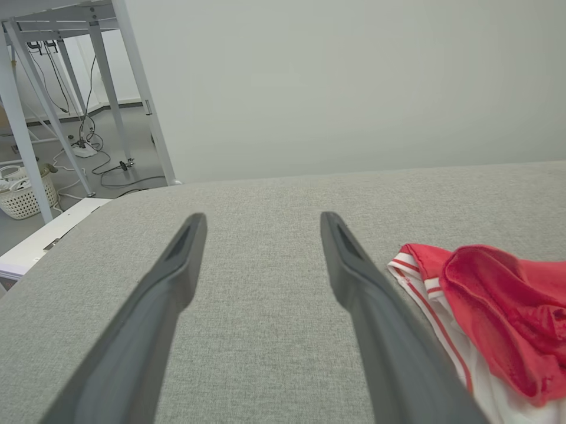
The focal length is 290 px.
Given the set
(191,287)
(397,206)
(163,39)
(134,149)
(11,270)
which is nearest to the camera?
(191,287)

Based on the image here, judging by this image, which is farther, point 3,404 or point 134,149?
point 134,149

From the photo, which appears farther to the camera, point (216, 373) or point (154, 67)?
point (154, 67)

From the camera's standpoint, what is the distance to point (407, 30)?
20.85 inches

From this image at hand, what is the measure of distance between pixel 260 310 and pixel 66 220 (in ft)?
2.676

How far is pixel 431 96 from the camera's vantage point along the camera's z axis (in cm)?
59.1

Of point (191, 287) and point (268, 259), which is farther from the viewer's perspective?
point (268, 259)

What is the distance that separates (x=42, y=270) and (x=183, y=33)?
50.3 cm

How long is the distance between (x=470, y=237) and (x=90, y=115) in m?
3.142

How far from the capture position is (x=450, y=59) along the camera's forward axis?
0.551 meters

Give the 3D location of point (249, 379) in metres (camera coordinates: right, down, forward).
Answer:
(-0.024, 0.118, 0.202)

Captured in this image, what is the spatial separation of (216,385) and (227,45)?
0.589m

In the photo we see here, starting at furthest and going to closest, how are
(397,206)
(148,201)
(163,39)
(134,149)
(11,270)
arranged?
(134,149), (11,270), (163,39), (148,201), (397,206)

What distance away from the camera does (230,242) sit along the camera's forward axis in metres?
0.322

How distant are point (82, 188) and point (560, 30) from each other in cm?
171.1

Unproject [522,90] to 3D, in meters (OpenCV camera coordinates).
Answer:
(0.458, -0.233, 0.574)

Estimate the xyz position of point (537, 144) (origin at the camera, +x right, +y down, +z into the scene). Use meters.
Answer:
(0.527, -0.141, 0.628)

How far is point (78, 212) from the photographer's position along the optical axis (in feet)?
2.665

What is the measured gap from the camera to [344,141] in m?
0.658

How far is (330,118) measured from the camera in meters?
0.630

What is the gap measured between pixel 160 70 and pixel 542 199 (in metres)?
0.686

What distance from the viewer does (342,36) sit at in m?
0.540

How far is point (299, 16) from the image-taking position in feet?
1.724
